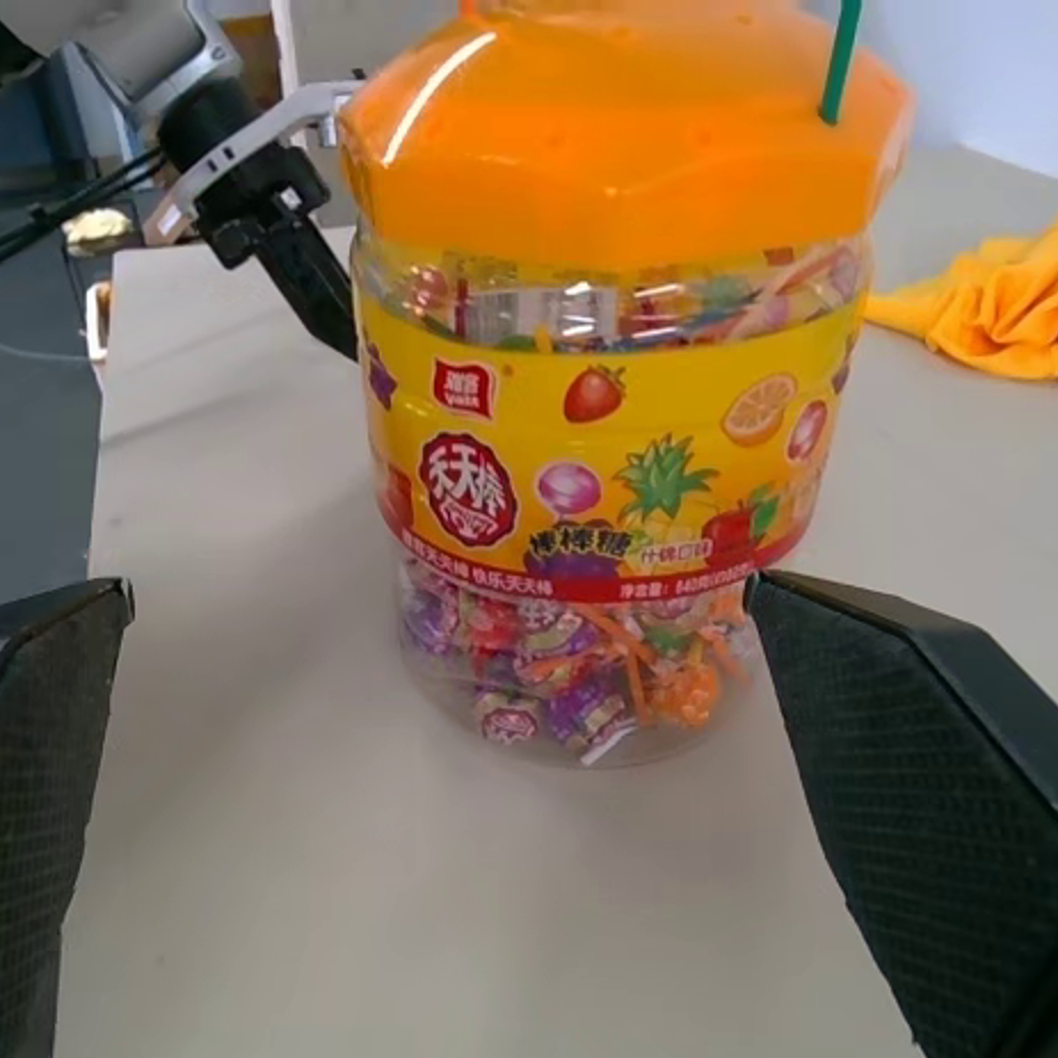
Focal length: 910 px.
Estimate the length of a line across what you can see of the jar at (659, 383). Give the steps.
Actual size ≈ 12.8 cm
Endpoints: (364, 383), (846, 383)
Size in the image = 846 − 364 = 482 px
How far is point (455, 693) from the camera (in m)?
0.308
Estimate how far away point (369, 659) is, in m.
0.348
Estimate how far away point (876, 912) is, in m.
0.077
